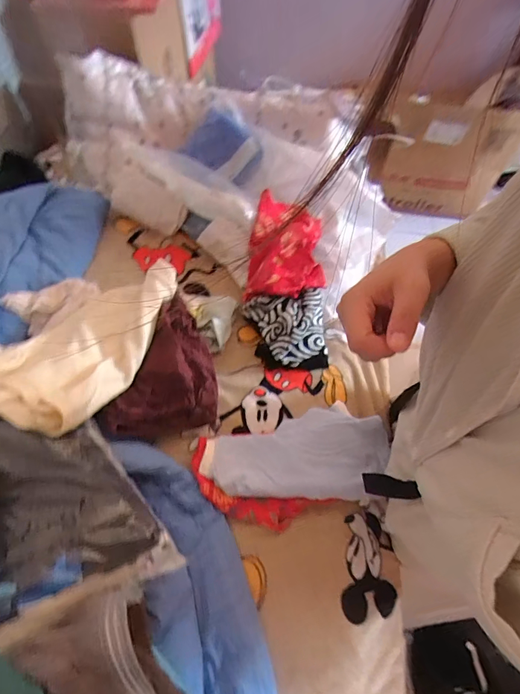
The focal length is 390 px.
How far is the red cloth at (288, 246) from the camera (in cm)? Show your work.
Opposite edges: (265, 191), (265, 296)
Real size ≈ 22.7 cm
Size in the image = 296 − 191 = 105 px
Distance from the camera = focal length × real size / size in the image = 390 × 22.7 / 105 = 84.3 cm
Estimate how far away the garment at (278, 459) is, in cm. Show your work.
Opposite edges: (201, 492), (389, 441)
Real size ≈ 33.8 cm
Size in the image = √((389 − 201)² + (492 − 441)²) = 195 px
Distance from the camera = focal length × real size / size in the image = 390 × 33.8 / 195 = 67.6 cm
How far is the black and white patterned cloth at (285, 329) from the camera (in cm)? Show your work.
Opposite edges: (243, 315), (323, 315)
Real size ≈ 16.3 cm
Size in the image = 323 − 243 = 80 px
Distance from the camera = focal length × real size / size in the image = 390 × 16.3 / 80 = 79.5 cm
